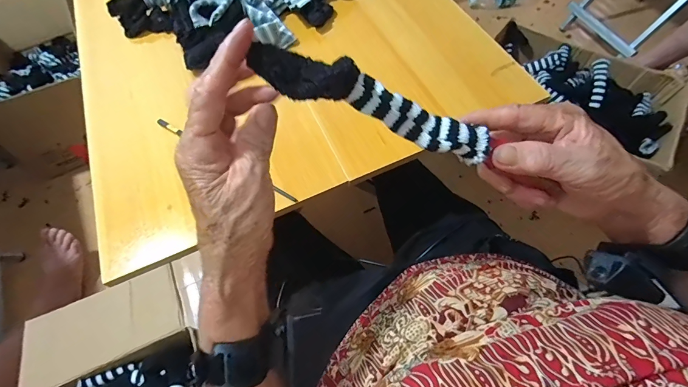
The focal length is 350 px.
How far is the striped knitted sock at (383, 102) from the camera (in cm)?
23.2
